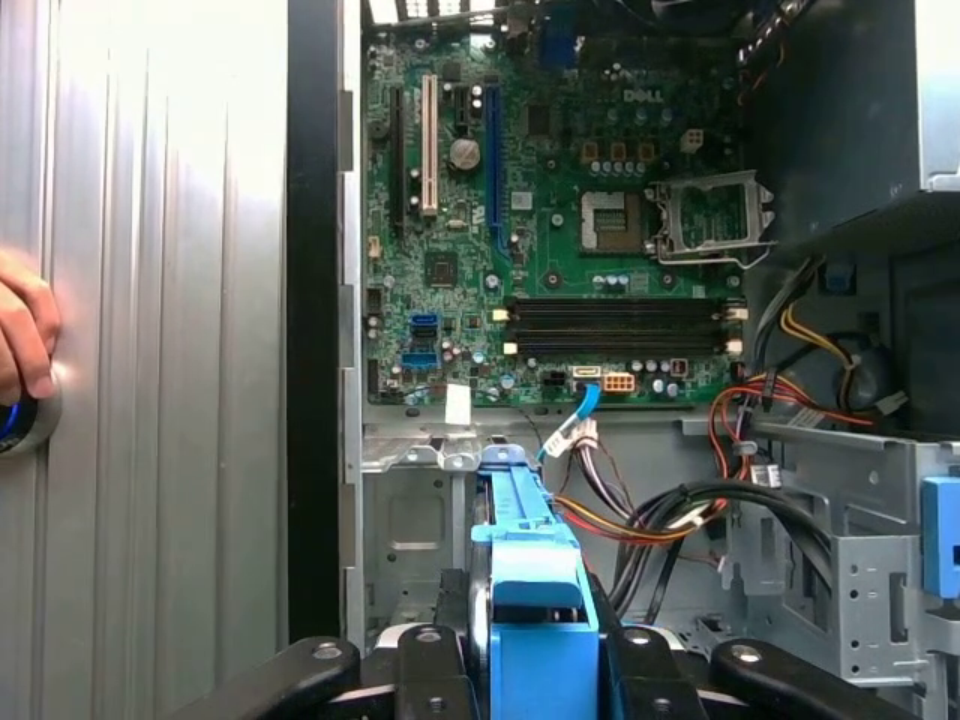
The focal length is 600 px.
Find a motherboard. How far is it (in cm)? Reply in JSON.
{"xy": [564, 213], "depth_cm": 38.1}
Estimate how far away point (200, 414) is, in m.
0.39
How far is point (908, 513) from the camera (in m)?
0.24
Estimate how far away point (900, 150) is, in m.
0.26
